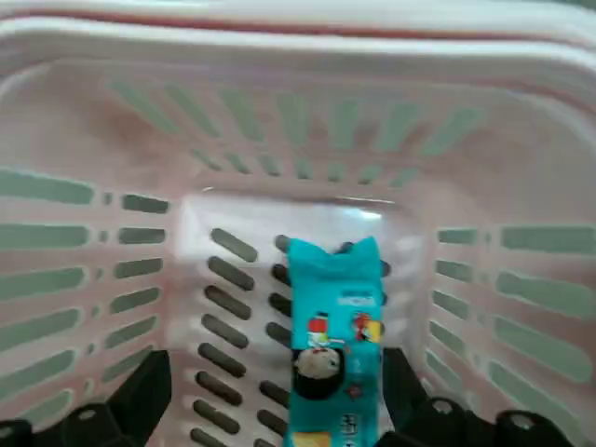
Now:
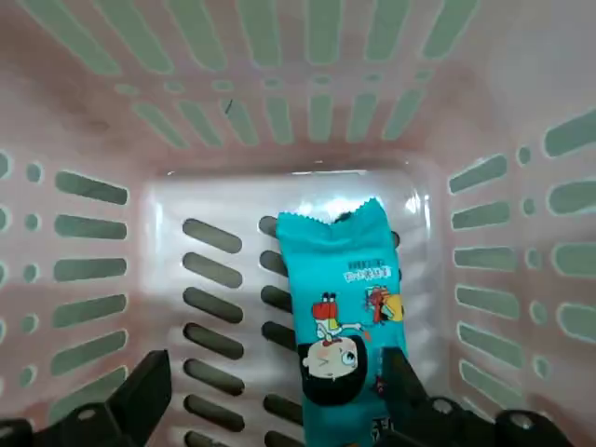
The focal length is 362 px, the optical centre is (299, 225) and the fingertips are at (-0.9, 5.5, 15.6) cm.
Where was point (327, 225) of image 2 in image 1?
[329, 255]
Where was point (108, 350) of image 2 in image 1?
[143, 331]
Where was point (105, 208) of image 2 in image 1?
[153, 218]
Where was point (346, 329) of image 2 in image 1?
[332, 342]
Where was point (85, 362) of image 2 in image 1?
[126, 340]
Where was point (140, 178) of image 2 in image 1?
[180, 193]
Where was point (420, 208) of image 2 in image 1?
[413, 245]
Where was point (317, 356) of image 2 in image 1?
[306, 360]
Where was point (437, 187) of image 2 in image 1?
[427, 233]
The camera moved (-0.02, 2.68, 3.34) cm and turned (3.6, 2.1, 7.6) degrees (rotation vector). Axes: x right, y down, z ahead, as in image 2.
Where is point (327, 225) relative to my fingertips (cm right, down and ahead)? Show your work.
Same point in image 1: (329, 255)
Lens distortion: small
Corrected for the turn = (329, 255) rotated by (-3.6, -2.1, -7.6) degrees = (321, 274)
Shift in y = 274 − 225 = 49 px
Pixels from centre = 274 − 225 = 49 px
Depth = (focal length × move down − pixels from centre × move ahead) / shift = (362 × 2.68 − 49 × 3.34) / 49 = (970.16 − 163.66) / 49 = 806.5 / 49 = 16.5 cm
Right of the camera = (x − centre x) × depth / focal length = (327 − 299) × 16.5 / 362 = 1.3 cm
Down from the camera = (y − centre y) × depth / focal length = (225 − 225) × 16.5 / 362 = 0.0 cm
From the fingertips = (right, down, depth) − fingertips = (1.3, 0.0, 16.5) − (-0.9, 5.5, 15.6) = (2.2, -5.5, 0.9) cm
Would closing now pinch that exact spot? no
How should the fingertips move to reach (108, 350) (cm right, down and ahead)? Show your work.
Same point in image 1: (143, 331)
Lens distortion: small
Corrected for the turn = (143, 331) rotated by (-3.6, -2.1, -7.6) degrees = (141, 380)
Shift in x = 141 − 108 = 33 px
Pixels from centre = 141 − 299 = -158 px
Depth = (focal length × move right − pixels from centre × move ahead) / shift = (362 × (-0.02) − (-158) × 3.34) / 33 = (-7.24 − (-527.72)) / 33 = 520.48 / 33 = 15.8 cm
Right of the camera = (x − centre x) × depth / focal length = (108 − 299) × 15.8 / 362 = -8.3 cm
Down from the camera = (y − centre y) × depth / focal length = (350 − 225) × 15.8 / 362 = 5.5 cm
From the fingertips = (right, down, depth) − fingertips = (-8.3, 5.5, 15.8) − (-0.9, 5.5, 15.6) = (-7.4, 0.0, 0.2) cm
Would closing now pinch that exact spot? no
